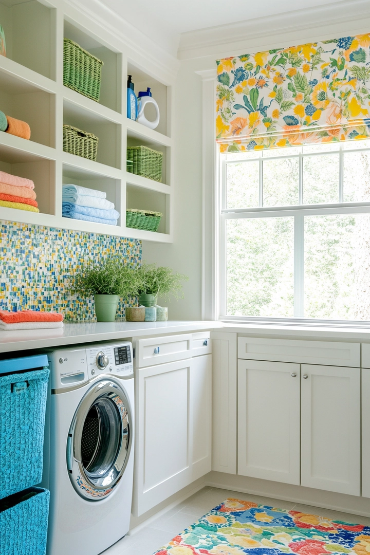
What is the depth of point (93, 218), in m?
2.803
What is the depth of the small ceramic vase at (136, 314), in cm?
313.1
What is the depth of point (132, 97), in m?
3.168
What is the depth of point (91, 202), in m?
2.785
